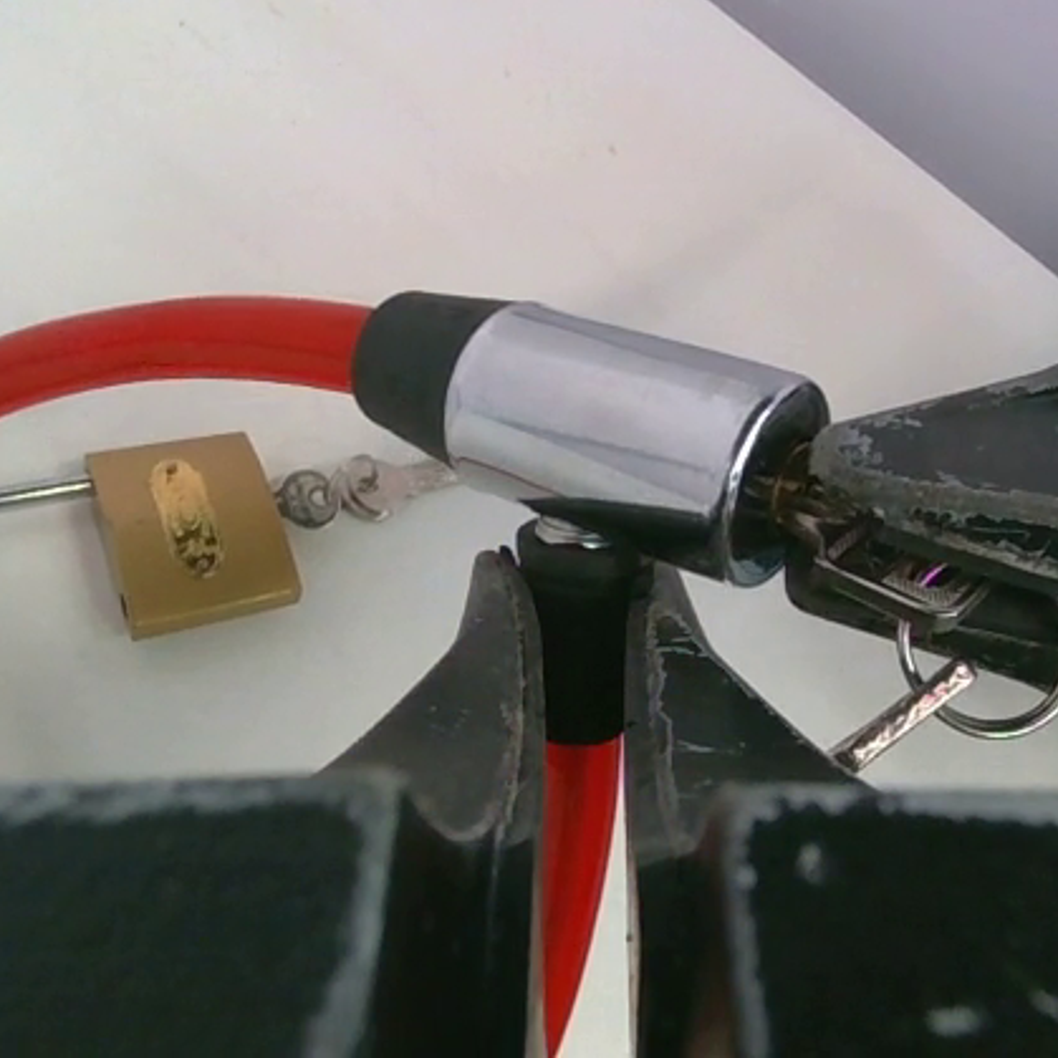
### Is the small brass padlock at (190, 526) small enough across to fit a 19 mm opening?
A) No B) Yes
A

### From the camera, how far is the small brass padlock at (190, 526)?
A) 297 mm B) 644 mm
A

